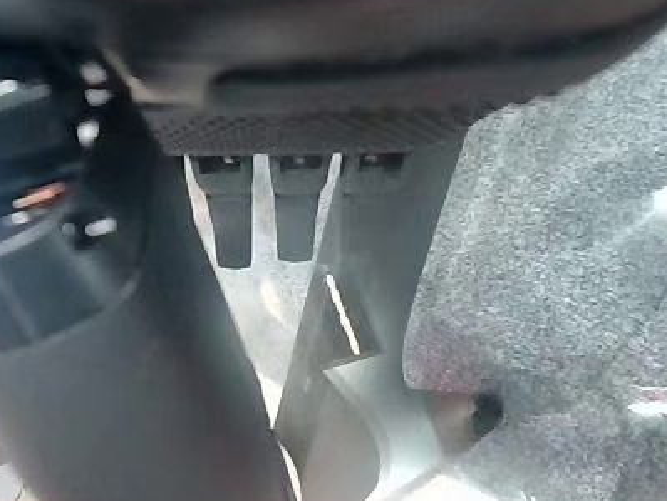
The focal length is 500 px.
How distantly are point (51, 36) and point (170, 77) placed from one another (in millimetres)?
14

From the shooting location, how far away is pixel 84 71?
0.060 m

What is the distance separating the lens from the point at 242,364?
0.305ft

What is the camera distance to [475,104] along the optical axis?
0.240 ft

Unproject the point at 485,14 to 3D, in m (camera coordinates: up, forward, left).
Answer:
(0.024, 0.058, -0.015)

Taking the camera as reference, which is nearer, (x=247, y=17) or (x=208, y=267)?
(x=247, y=17)

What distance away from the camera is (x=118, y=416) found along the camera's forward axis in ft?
0.235

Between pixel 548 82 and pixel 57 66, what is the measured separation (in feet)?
0.196

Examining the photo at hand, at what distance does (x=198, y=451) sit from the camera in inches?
3.21

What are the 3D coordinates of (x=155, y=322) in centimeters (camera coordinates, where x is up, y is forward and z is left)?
(-1.1, 7.2, 2.7)

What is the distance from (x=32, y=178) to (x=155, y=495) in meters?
0.055

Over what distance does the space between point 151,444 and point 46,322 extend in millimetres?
28

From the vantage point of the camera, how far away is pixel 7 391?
6.4cm

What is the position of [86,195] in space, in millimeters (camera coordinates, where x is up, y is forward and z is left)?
(7, 62, 32)

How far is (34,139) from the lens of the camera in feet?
0.195

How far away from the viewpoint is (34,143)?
0.196ft

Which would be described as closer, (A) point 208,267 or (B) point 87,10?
(B) point 87,10

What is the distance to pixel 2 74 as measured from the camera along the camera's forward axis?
0.185 ft

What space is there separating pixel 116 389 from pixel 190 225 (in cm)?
2.9
